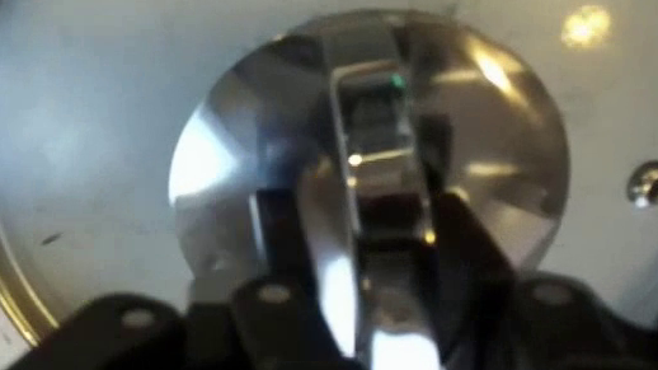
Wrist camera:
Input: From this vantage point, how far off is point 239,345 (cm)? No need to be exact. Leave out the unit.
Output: 12
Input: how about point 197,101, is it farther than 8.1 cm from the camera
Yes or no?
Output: Yes
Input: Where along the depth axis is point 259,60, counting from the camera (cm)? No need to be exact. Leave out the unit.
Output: 18
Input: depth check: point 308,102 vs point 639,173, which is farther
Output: point 639,173
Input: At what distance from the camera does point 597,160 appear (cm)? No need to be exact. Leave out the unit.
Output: 22
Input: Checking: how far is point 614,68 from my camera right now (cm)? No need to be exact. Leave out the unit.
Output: 21
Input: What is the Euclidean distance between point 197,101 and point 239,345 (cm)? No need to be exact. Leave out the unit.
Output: 9
